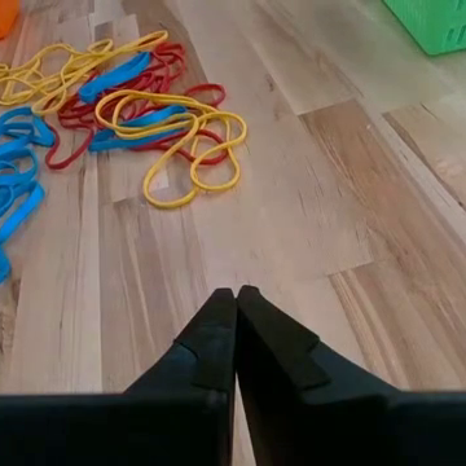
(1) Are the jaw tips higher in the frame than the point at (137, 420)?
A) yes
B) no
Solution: A) yes
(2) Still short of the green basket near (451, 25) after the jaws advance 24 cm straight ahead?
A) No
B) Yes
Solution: A) No
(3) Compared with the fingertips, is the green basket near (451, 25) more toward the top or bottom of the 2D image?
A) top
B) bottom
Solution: A) top
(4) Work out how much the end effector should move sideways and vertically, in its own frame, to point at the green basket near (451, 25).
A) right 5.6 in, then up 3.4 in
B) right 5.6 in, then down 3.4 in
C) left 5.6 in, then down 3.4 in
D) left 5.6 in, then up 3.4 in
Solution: A) right 5.6 in, then up 3.4 in
